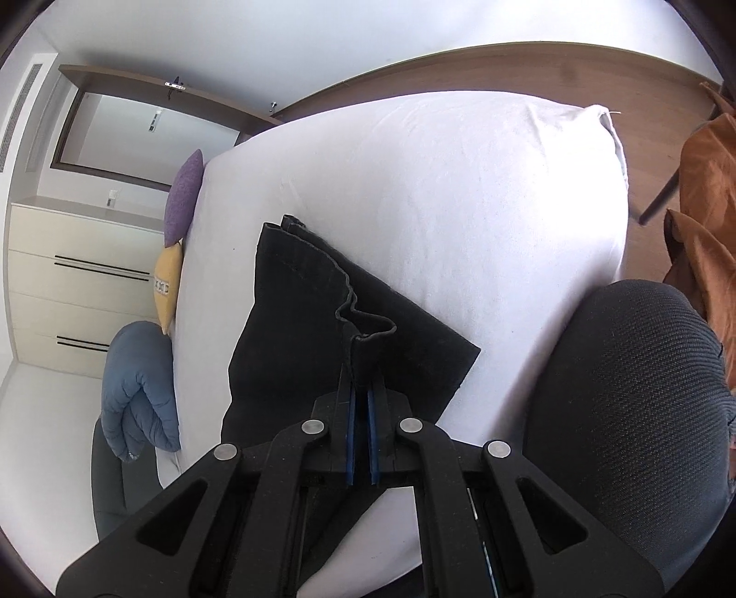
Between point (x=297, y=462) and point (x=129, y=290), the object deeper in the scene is point (x=129, y=290).
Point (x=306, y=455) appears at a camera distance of 2.8 in.
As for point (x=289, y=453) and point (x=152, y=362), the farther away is point (x=152, y=362).
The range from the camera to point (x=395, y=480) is 2.8 in.
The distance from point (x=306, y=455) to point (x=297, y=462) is 0.3 in.
